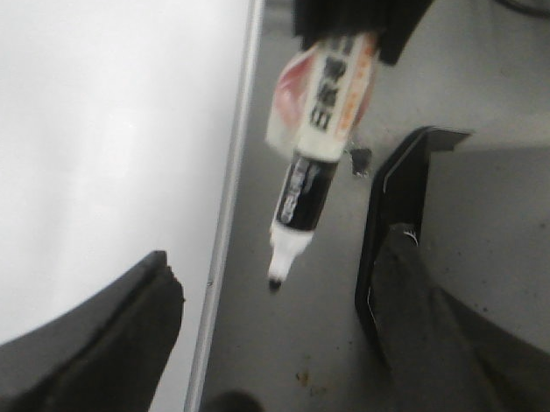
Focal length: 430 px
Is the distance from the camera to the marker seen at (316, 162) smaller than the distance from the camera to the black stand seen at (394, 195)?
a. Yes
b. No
a.
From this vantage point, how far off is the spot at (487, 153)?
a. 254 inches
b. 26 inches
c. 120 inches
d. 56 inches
b.
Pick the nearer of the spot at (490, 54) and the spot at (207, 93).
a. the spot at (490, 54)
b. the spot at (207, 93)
b.
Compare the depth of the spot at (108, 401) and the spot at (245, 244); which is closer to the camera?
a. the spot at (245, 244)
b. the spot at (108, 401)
b.
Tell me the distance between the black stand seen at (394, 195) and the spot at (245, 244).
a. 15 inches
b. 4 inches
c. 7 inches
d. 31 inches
a.
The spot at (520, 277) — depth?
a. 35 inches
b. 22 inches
b.
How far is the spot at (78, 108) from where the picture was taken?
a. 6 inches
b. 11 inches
b.
